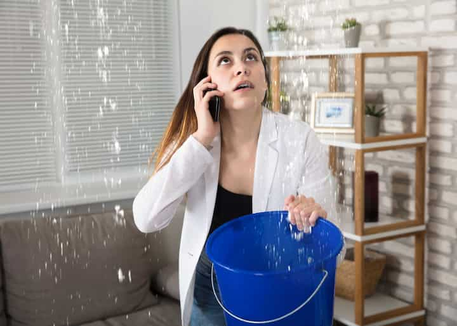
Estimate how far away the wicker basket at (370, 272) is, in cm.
272.9
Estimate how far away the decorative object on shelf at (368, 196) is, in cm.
260.9
